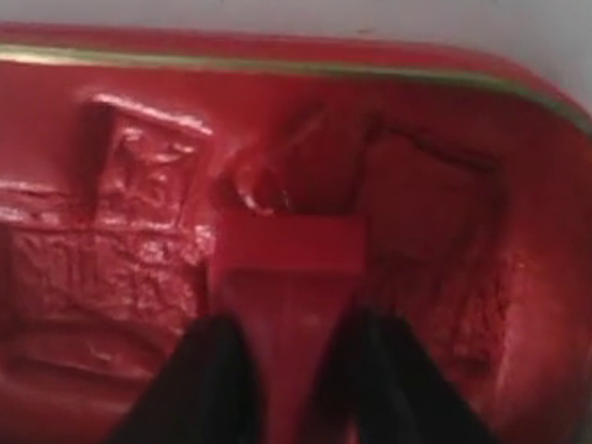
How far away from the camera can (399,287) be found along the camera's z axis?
0.144m

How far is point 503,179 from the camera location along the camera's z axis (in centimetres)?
13.6

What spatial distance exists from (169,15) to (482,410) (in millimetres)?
83

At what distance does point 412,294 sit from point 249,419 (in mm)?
59

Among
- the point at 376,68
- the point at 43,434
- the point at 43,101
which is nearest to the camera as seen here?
the point at 376,68

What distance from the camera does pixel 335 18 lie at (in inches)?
5.37

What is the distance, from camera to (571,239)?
0.449 ft

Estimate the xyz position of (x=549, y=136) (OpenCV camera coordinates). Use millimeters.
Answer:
(38, -13, 131)

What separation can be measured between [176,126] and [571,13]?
63mm

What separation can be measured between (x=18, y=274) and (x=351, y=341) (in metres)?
0.071

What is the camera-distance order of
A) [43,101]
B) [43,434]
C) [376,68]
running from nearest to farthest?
[376,68]
[43,101]
[43,434]

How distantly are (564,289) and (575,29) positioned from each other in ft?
0.132

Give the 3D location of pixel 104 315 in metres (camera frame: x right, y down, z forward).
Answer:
(-0.033, 0.016, 0.154)

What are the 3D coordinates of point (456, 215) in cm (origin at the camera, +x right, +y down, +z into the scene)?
(2.5, -0.1, 13.9)

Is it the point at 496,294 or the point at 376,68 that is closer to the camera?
the point at 376,68

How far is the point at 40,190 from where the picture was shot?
0.147m

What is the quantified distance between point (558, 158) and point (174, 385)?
0.229 ft

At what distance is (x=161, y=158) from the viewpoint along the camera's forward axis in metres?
0.143

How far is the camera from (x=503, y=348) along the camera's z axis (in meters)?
0.146

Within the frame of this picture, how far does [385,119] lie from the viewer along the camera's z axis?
135mm

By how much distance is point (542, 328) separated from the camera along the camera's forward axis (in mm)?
143

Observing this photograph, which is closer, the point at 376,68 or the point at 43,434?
the point at 376,68
